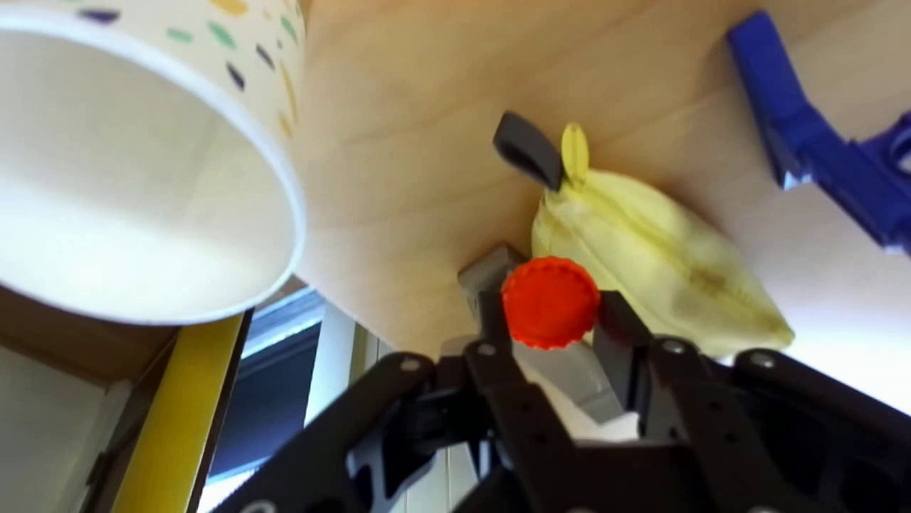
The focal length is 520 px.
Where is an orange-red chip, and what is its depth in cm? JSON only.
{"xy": [549, 301], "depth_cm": 15.8}
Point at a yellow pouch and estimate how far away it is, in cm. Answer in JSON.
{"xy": [661, 263], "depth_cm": 26.0}
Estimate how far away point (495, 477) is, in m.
0.089
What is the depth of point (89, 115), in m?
0.169
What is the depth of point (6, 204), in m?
0.144
